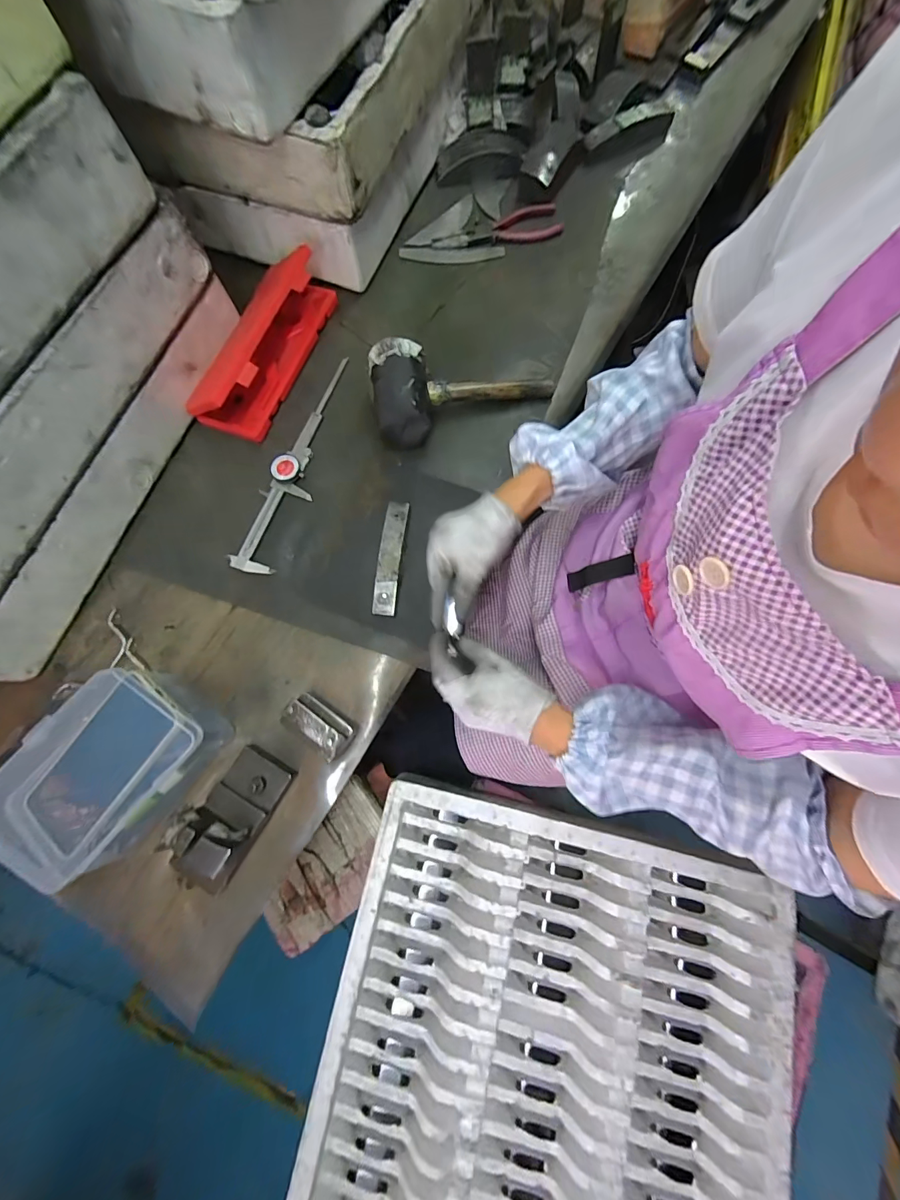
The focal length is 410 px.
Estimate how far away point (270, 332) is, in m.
0.500
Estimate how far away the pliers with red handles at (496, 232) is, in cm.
61.0
